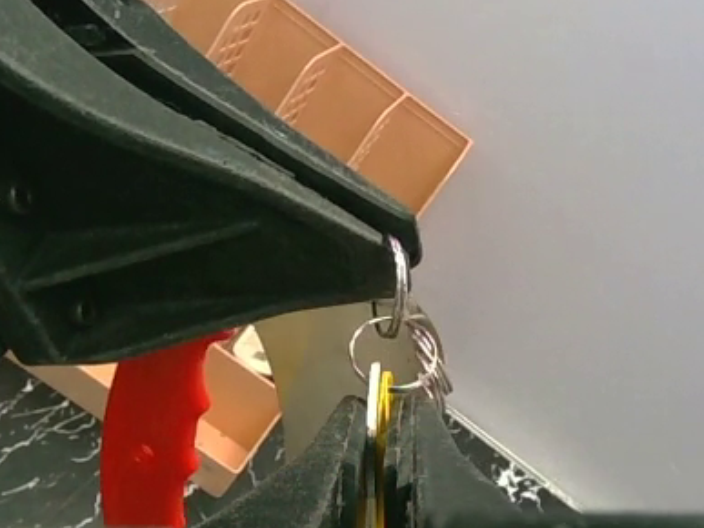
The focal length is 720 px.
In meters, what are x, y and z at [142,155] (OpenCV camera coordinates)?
(-0.040, -0.020, 0.144)

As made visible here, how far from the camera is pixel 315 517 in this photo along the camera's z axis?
0.269 feet

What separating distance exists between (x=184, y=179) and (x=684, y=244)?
0.664m

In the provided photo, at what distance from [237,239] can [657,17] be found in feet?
1.995

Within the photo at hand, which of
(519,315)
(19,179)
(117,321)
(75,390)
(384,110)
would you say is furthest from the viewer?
(519,315)

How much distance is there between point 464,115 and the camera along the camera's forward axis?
2.434 feet

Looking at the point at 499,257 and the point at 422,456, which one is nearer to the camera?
the point at 422,456

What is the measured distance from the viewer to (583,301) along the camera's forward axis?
0.764 m

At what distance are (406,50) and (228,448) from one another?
1.402 feet

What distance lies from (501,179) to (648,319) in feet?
0.719

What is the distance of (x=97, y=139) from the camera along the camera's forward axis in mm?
142

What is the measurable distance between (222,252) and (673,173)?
629 millimetres

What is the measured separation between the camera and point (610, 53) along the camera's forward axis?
66.6 cm

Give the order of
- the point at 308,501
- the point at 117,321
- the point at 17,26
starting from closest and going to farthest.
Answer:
1. the point at 308,501
2. the point at 17,26
3. the point at 117,321

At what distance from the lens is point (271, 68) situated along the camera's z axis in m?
0.755

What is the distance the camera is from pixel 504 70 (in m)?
0.710

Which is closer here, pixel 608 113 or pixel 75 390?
pixel 75 390

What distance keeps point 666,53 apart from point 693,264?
210mm

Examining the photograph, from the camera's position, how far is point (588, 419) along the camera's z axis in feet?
2.667

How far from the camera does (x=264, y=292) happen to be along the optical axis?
6.52 inches

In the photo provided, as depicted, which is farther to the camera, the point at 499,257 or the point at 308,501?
the point at 499,257

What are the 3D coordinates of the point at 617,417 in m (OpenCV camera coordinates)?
(0.309, 0.178, 0.797)

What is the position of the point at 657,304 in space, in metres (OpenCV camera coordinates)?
(0.325, 0.043, 0.732)
